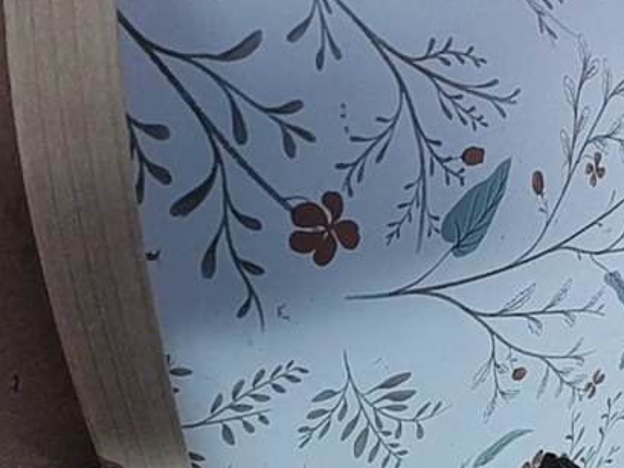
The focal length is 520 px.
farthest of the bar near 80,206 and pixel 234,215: pixel 234,215
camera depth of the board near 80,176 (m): 0.08
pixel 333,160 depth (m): 0.12
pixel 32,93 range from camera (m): 0.07
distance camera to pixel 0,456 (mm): 85
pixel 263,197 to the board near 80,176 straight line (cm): 5
